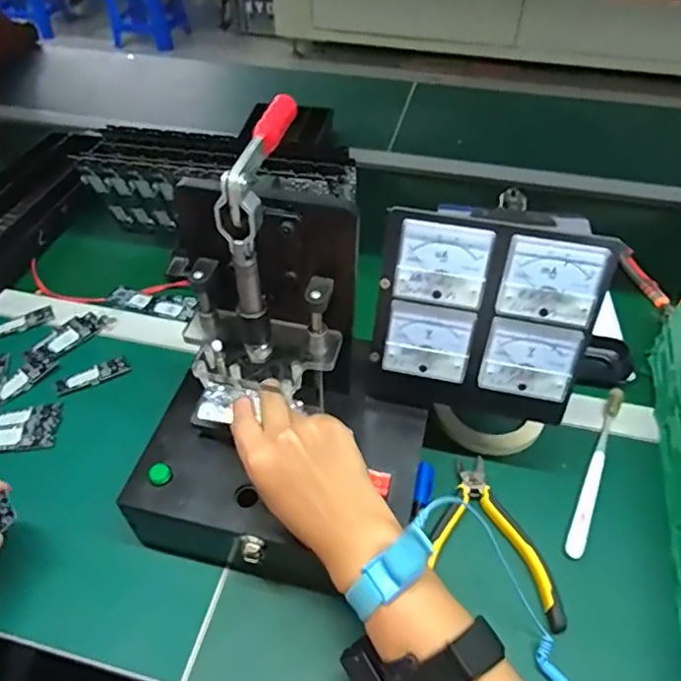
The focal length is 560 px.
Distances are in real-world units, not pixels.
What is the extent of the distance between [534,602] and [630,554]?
0.141m

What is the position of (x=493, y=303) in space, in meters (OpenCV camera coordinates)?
(0.112, -0.027, 0.408)

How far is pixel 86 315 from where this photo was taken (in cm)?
64.9

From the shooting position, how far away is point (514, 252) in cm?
38.4

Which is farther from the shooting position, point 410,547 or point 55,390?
point 55,390

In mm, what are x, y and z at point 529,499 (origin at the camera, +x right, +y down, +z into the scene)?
(178, 149, 522)

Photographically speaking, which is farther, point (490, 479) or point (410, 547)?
point (490, 479)

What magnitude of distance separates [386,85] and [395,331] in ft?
3.192

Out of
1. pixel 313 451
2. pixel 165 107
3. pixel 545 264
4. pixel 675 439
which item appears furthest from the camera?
pixel 165 107

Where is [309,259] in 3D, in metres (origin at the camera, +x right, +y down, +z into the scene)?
(-0.026, -0.068, 0.464)

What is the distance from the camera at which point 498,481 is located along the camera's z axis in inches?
21.11

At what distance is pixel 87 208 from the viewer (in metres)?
0.850

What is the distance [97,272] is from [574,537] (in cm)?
69.4

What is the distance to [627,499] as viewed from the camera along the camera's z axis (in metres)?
0.535

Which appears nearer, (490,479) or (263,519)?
(263,519)

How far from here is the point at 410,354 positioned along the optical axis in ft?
1.428

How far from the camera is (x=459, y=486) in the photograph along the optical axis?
1.611ft

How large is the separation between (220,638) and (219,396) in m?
0.180

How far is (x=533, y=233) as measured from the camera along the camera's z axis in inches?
15.11

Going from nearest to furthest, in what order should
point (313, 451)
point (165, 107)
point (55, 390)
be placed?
point (313, 451) → point (55, 390) → point (165, 107)

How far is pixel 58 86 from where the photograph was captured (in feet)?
4.106

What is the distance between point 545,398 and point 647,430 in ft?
0.658

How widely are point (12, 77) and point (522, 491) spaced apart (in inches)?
59.13
